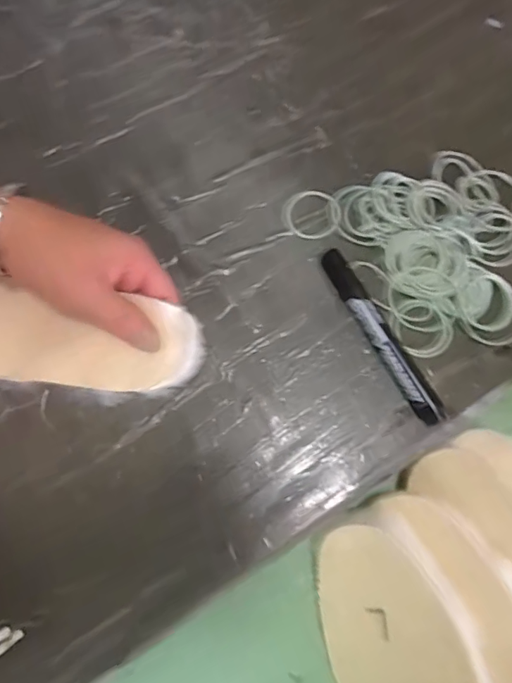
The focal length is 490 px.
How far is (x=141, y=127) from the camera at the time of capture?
40.2 centimetres

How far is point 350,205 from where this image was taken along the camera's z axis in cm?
38.3

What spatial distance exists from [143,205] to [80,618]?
11.57 inches

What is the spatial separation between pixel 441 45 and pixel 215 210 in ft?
0.827

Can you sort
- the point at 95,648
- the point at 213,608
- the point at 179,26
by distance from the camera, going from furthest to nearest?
the point at 179,26 → the point at 213,608 → the point at 95,648

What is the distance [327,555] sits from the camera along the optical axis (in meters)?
0.339

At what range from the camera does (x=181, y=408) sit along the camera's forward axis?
346 millimetres

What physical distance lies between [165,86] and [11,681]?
0.443m

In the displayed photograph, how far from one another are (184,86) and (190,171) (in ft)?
0.273

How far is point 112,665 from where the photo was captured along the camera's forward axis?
303 mm

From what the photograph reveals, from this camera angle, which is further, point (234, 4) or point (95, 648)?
point (234, 4)

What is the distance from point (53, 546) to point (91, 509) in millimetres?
33

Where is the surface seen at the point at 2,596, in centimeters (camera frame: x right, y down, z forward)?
(-16.3, 16.4, 31.1)

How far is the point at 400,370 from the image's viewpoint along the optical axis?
337mm

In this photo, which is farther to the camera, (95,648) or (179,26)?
(179,26)

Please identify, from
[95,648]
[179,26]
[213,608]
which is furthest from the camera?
[179,26]

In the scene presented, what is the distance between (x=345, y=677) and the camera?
33.7 centimetres

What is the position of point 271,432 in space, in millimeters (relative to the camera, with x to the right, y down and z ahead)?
(11, 64, 342)

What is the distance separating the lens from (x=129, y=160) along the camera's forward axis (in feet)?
1.283

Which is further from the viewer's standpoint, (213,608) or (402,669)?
(213,608)

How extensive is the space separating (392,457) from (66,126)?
364 mm

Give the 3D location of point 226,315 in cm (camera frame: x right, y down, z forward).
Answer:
(-2.2, -2.0, 36.3)

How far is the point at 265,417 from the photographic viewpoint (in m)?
0.344
